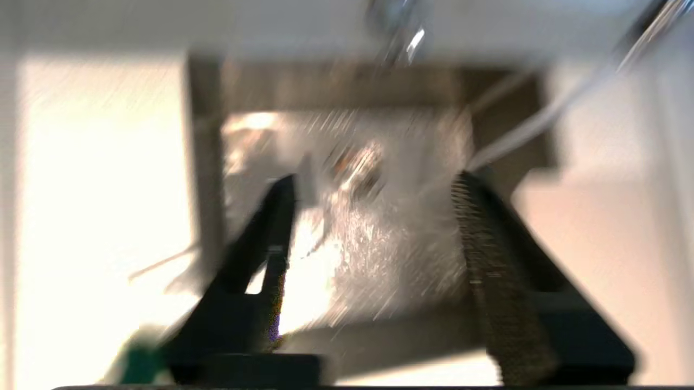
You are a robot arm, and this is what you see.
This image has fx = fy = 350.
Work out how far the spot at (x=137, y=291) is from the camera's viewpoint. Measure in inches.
15in or so.
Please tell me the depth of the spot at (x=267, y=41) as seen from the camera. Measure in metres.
Its depth is about 0.44m.
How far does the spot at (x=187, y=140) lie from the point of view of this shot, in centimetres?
It's about 41cm away.
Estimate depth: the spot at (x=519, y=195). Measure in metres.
The depth is 0.50m.
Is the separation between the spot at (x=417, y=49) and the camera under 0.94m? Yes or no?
yes
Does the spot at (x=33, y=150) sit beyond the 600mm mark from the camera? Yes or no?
no
